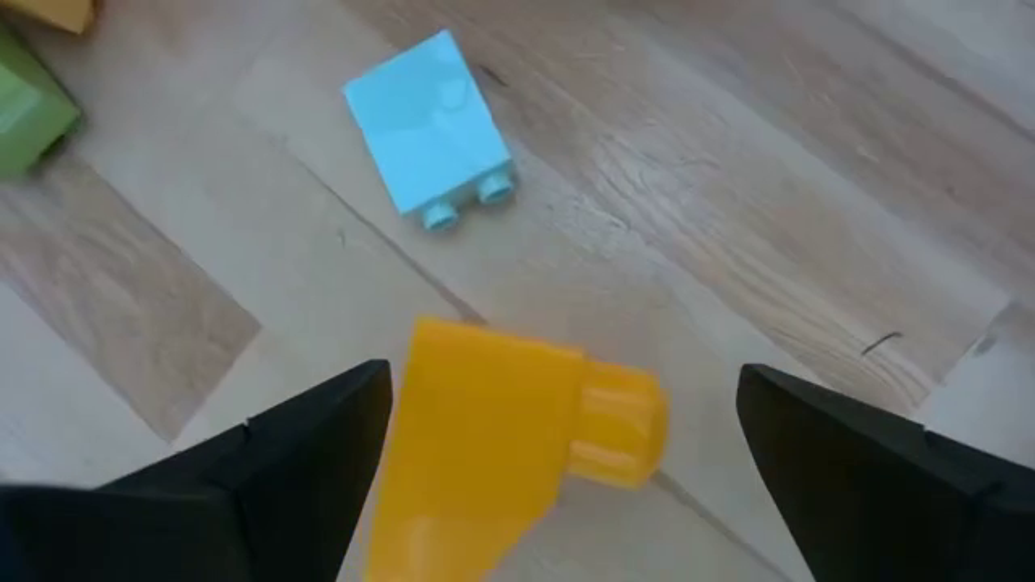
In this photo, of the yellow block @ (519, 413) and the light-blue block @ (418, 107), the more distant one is the light-blue block.
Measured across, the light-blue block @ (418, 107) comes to 3 cm.
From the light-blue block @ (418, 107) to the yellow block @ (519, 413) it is 8 cm.
